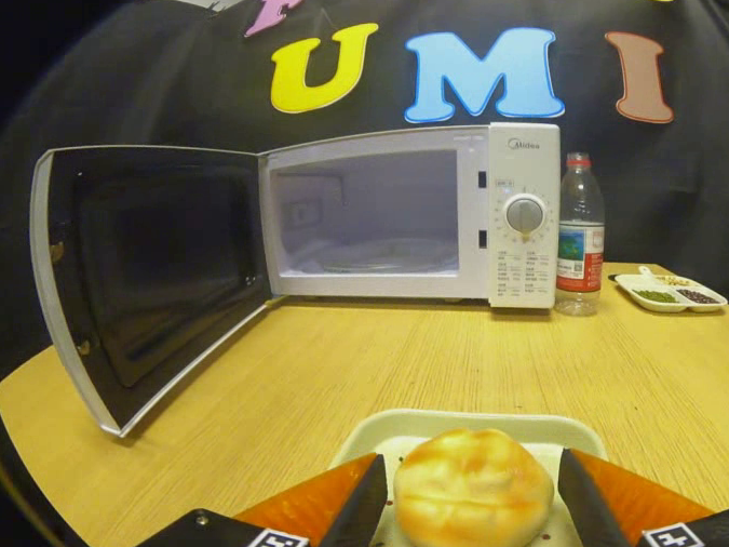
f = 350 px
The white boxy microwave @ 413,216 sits four hundred forty-six millimetres from the camera.
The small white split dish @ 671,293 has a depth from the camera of three hundred sixty-five millimetres.
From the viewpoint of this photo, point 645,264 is five hundred seventy-six millimetres away.
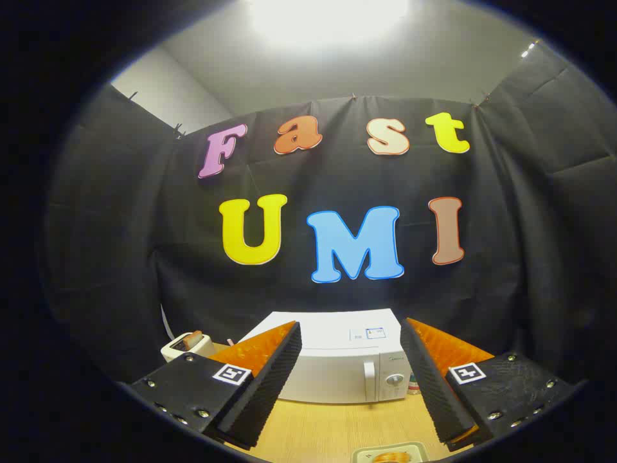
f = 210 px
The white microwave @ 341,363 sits three hundred sixty-one millimetres from the camera.
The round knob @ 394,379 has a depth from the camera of three hundred twenty-two millimetres.
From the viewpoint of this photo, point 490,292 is five hundred seventy-nine millimetres away.
